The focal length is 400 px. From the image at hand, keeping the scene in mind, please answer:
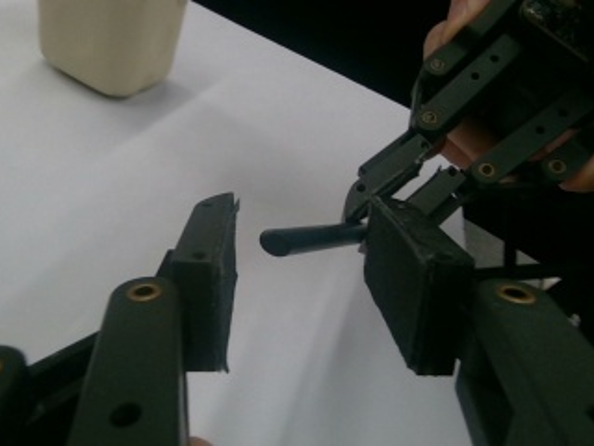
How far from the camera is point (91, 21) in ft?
0.823

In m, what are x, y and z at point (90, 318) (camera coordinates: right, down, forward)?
(-0.094, 0.043, 0.174)

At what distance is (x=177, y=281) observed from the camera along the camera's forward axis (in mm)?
75

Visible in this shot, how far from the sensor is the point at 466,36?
15.1 centimetres

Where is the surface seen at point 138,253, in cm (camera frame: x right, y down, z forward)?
(-8.5, 1.6, 20.9)

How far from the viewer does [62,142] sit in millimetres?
241

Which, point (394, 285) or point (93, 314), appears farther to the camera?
point (93, 314)

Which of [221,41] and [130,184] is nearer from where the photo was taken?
[130,184]

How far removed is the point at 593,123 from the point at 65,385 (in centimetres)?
16.7

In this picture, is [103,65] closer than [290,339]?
No

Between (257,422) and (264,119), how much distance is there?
25.6 cm

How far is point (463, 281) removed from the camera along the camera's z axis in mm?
75

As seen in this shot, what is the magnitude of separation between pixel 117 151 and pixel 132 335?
0.225m

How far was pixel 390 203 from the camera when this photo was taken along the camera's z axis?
10.1 cm

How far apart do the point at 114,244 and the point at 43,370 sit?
0.512ft

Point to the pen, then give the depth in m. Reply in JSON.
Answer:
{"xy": [312, 240], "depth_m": 0.130}

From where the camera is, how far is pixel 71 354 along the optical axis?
0.217 feet

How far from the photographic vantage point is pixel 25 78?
0.875ft
